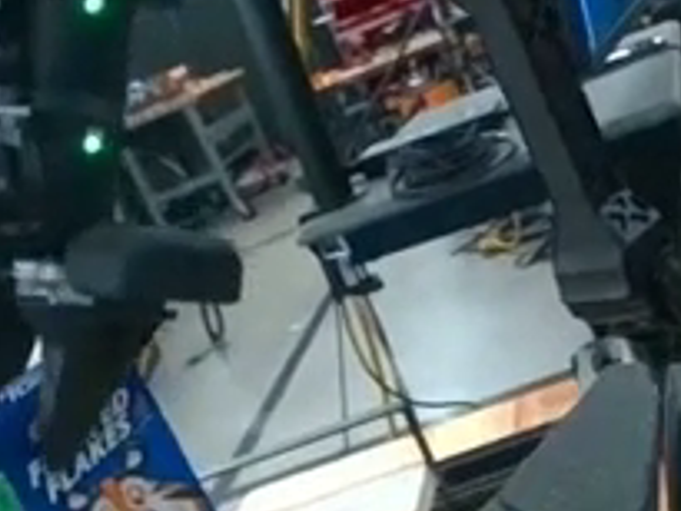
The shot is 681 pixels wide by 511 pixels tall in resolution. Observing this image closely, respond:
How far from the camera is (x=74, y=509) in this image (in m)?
0.429

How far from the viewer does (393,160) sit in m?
1.290

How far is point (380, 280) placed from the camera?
136.5 centimetres

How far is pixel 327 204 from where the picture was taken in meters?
1.313

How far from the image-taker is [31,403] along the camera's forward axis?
0.449 m

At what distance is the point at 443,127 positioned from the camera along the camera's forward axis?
1.292 m

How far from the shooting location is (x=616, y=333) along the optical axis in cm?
72.7

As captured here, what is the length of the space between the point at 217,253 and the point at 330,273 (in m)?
0.881

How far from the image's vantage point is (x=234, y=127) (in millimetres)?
5645

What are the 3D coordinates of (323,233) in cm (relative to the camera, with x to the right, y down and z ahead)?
(-1.4, -2.5, 125.2)

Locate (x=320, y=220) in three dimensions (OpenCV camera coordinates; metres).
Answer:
(-0.018, -0.041, 1.279)

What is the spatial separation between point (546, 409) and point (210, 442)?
10.277 ft

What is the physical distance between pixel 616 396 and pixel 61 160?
0.398 meters

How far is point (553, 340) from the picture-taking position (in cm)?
316.1

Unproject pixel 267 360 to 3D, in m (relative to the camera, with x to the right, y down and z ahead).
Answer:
(-0.273, 0.421, 4.519)
